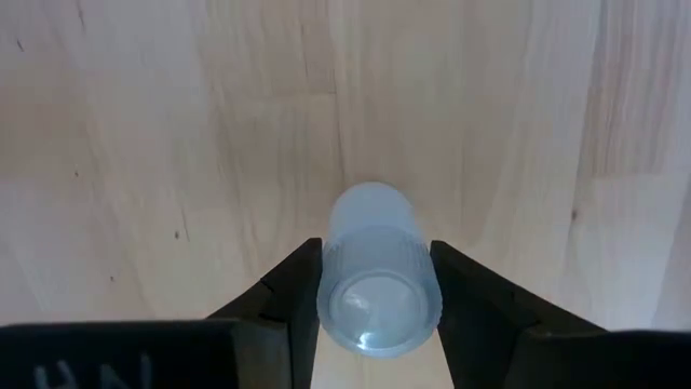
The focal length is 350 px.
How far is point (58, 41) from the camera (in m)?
0.117
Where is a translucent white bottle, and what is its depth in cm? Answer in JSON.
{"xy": [380, 295], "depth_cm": 8.4}
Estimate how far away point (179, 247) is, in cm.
14.4
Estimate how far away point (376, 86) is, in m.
0.125
